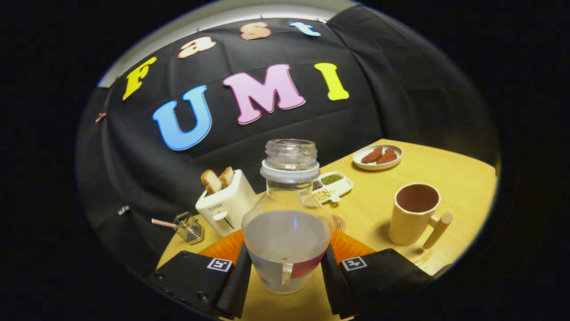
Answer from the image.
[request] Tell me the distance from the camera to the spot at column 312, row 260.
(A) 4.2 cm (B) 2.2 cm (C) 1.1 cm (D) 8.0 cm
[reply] D
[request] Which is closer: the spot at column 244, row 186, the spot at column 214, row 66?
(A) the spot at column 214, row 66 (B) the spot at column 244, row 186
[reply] B
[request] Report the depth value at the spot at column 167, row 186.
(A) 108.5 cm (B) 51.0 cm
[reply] B
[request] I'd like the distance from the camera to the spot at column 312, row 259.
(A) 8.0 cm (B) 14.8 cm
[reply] A
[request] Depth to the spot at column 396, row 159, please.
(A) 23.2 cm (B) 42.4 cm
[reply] B
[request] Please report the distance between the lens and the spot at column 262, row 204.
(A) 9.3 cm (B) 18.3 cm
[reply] A
